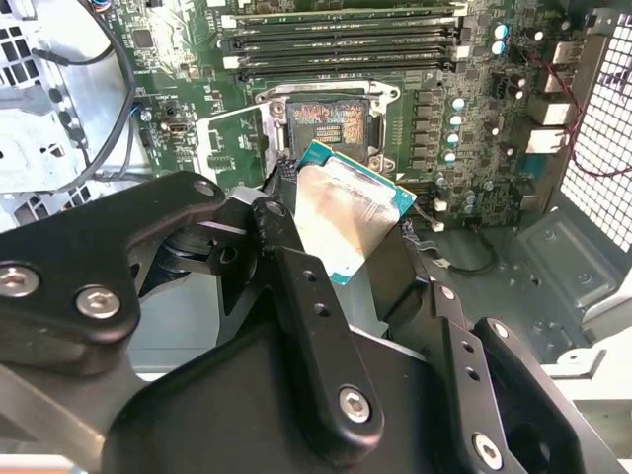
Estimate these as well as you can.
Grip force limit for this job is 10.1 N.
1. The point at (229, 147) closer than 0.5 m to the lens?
yes
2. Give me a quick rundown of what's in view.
A black multi-jointed gripper is holding a square chip with a silver top and teal edges over an open computer case. Behind it is a green motherboard with a socket near the top center and a row of memory slots above that. Cables and metal case panels are visible on both sides.
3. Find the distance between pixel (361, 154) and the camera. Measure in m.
I'd estimate 0.300 m.
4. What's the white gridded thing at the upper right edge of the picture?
It's a perforated metal mesh panel, part of the case.
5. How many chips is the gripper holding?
One
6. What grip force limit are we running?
The grip force limit is 10.1 N.
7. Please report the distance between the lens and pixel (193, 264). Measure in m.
About 0.101 m from the camera.
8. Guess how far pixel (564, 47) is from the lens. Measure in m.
Looks like 0.244 m.
